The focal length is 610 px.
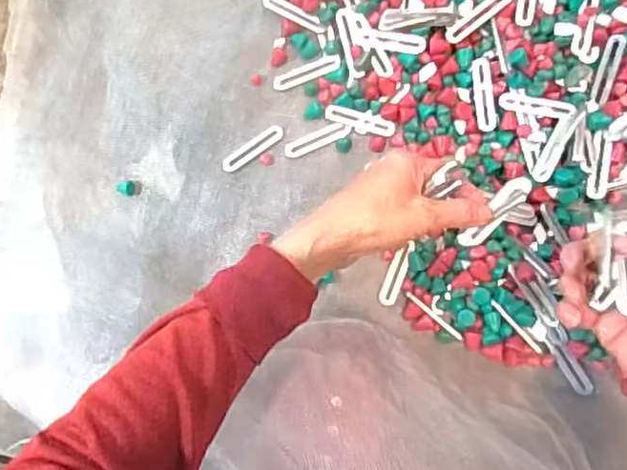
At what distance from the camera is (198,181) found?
0.53 m

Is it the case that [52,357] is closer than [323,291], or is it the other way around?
[52,357]

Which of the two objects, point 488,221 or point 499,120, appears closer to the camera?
point 488,221

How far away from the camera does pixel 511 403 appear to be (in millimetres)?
442

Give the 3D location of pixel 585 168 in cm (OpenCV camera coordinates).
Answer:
(20.9, -5.2, 49.5)

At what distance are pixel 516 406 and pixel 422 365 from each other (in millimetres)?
67

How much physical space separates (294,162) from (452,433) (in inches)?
9.57

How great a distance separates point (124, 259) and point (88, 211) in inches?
2.18

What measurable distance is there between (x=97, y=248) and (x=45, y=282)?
58 millimetres

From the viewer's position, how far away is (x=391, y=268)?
51.6cm

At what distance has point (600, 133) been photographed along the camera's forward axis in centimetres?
49.8

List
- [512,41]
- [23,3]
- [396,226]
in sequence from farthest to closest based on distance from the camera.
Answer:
[23,3]
[512,41]
[396,226]

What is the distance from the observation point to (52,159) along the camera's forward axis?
52.6 cm

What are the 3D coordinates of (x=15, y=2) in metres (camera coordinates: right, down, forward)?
(-0.281, -0.220, 0.546)

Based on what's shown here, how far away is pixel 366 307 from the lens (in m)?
0.51

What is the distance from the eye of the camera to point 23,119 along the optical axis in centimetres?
52.4

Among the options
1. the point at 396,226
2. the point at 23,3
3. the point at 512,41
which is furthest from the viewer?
the point at 23,3

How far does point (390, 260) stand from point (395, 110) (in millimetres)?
126

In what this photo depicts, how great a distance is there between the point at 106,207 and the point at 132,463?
272mm

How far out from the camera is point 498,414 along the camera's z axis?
0.42 m

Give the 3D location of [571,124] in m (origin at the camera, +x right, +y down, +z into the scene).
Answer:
(0.201, -0.087, 0.499)

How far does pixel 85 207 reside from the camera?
1.728 ft

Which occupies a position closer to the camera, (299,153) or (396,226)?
(396,226)
